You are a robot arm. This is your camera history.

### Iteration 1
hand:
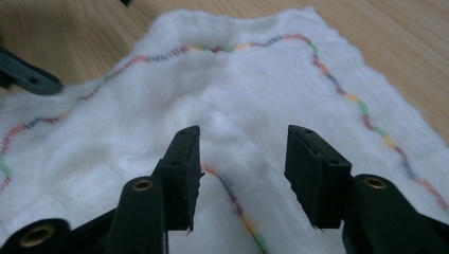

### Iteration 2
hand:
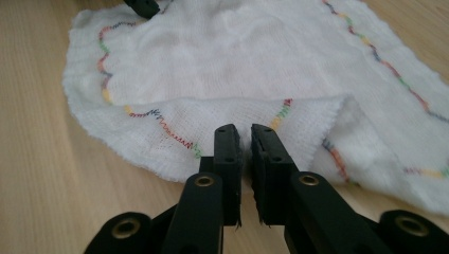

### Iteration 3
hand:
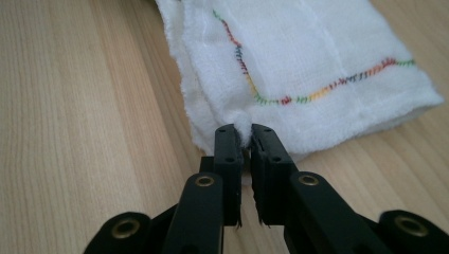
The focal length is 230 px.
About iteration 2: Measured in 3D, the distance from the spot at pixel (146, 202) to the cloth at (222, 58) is 122 millimeters.
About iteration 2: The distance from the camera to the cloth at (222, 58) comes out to 189 millimeters.
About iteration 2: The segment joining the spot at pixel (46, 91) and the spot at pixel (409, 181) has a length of 269 millimeters.
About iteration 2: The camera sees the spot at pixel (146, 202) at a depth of 142 millimeters.
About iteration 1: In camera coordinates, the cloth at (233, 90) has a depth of 158 millimeters.
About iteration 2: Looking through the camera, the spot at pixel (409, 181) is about 147 millimeters away.
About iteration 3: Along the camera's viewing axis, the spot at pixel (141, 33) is 158 millimeters out.
